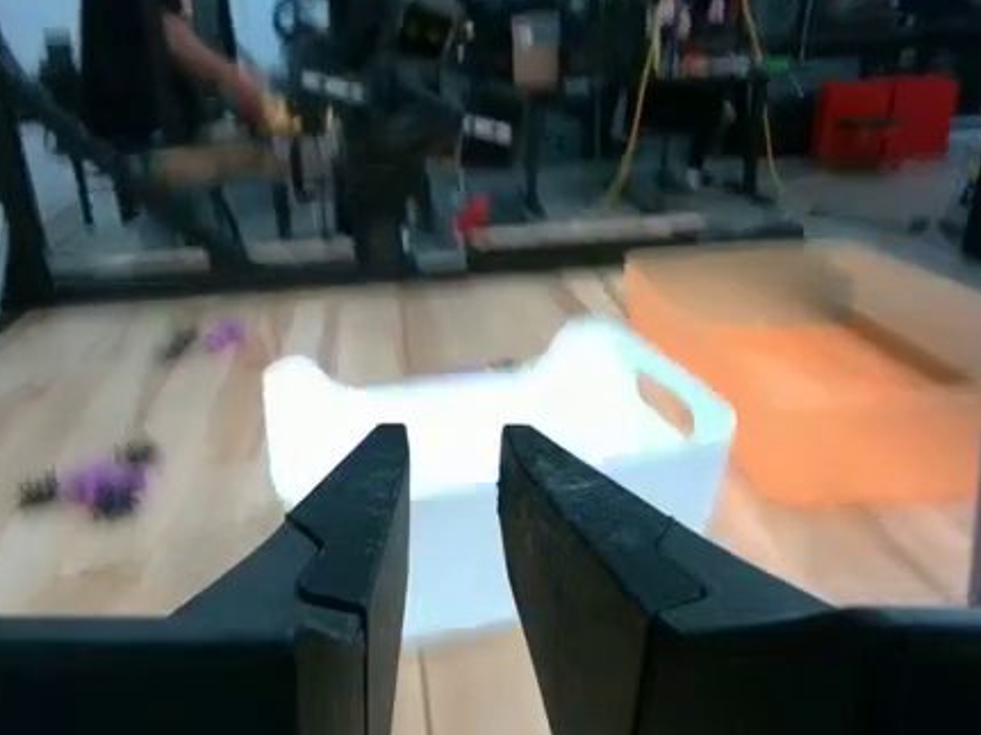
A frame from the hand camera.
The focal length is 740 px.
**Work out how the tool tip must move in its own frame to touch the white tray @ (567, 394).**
8.5 cm right; 11.8 cm down; 29.0 cm forward

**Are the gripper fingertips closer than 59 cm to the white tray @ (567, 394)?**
yes

